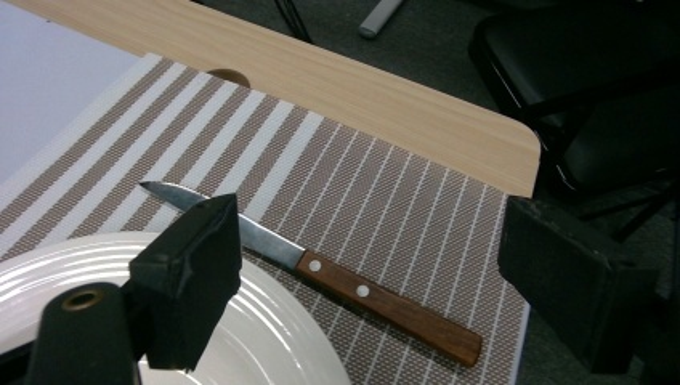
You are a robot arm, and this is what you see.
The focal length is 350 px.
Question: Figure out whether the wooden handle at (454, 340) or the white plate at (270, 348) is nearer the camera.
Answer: the white plate

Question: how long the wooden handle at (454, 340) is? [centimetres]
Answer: It's about 10 centimetres long.

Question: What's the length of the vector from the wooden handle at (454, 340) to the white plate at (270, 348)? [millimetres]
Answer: 86 millimetres

